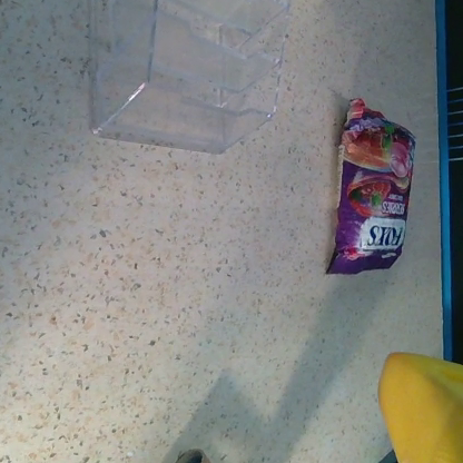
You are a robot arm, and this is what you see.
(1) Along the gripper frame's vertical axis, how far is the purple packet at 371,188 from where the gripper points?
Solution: down: 8.4 centimetres
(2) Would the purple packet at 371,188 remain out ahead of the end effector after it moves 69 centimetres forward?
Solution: no
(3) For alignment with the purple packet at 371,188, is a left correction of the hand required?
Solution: no
